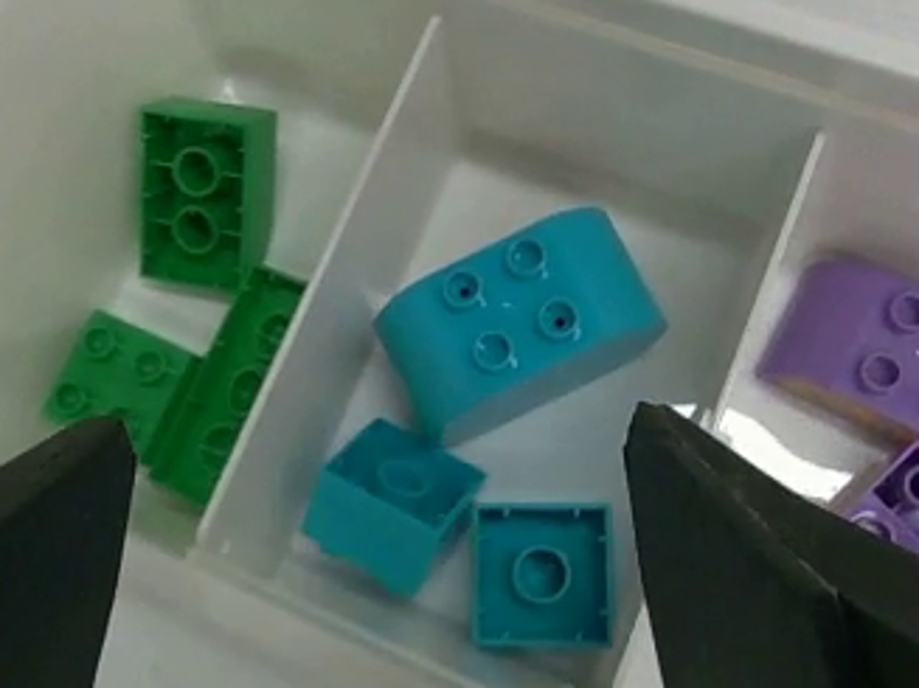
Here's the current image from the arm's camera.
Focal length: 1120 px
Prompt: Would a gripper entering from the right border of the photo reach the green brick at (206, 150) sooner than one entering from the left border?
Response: no

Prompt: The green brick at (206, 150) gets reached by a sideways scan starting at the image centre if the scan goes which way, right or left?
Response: left

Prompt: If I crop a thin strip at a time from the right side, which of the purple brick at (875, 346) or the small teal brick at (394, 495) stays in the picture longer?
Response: the small teal brick

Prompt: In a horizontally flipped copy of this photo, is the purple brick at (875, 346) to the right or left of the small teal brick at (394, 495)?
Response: left

